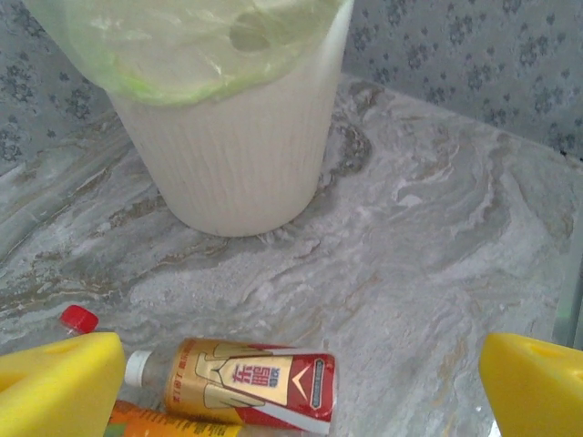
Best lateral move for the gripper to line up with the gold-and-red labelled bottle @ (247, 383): left.
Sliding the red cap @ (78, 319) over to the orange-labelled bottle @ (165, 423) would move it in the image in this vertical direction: down.
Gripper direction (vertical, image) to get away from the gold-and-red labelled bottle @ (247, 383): up.
